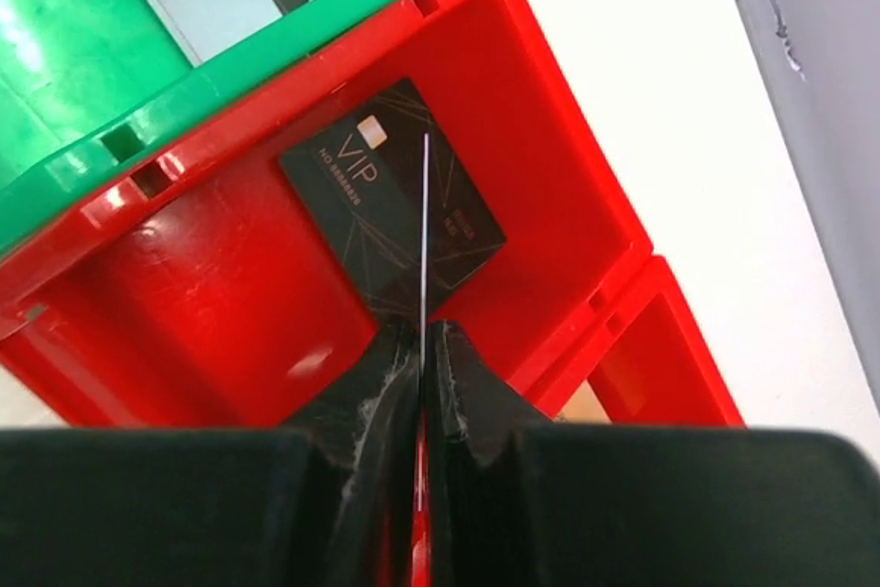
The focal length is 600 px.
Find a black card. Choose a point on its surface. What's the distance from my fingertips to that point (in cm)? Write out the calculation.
Where the fingertips would meet: at (421, 329), depth ≈ 14.9 cm
Black card: at (355, 175), depth ≈ 23.0 cm
Ahead = object depth − fingertip depth = 23.0 − 14.9 = 8.1 cm
Right of the fingertips ≈ -2.7 cm
Down from the fingertips ≈ -4.9 cm
Distance = √(ahead² + right² + down²) = √(8.1² + (-2.7)² + (-4.9)²) = 9.8 cm
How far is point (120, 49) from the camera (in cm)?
19.4
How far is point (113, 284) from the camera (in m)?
0.192
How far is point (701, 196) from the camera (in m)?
0.352
